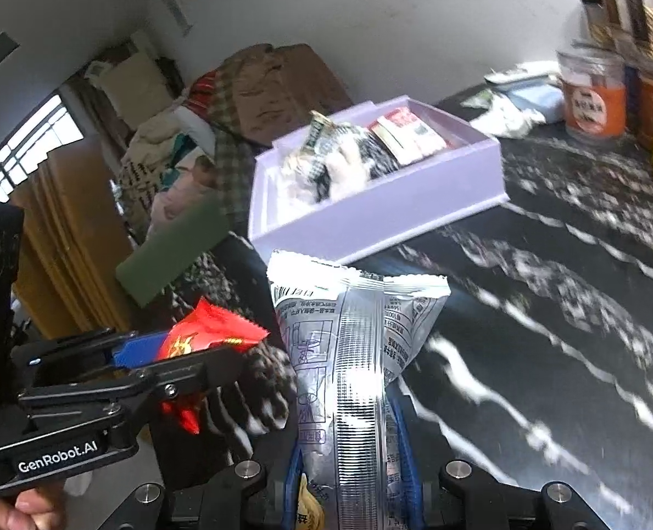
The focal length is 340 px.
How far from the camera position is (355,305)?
0.342ft

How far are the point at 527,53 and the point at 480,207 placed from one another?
469 millimetres

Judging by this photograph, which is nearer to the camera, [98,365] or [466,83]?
[98,365]

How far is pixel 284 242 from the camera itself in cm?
27.2

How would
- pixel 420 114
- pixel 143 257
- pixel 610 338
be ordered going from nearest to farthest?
pixel 610 338, pixel 420 114, pixel 143 257

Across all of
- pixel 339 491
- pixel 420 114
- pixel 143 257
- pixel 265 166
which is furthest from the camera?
pixel 143 257

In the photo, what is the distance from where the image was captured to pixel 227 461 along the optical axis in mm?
190

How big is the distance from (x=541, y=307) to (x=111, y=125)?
3.554 m

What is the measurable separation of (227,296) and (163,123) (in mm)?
2019

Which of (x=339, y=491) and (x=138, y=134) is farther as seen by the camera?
(x=138, y=134)

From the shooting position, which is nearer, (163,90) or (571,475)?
(571,475)

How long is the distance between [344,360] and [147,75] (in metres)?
3.304

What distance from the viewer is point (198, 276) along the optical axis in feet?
1.292

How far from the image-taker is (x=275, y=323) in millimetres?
270

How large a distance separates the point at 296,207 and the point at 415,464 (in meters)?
0.353

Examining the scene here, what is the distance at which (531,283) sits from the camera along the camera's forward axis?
7.80 inches

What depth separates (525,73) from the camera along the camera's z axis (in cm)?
38.5

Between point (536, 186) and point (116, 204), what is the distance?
4.798ft

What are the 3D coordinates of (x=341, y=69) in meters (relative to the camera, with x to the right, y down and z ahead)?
(0.034, -0.631, 0.958)

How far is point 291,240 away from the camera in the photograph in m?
0.271

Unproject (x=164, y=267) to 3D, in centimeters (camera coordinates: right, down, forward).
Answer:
(-55.8, -0.7, 107.4)

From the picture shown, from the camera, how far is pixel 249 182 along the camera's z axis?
0.868 m

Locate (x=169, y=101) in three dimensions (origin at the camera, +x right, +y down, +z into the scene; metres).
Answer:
(-1.419, -1.513, 2.570)
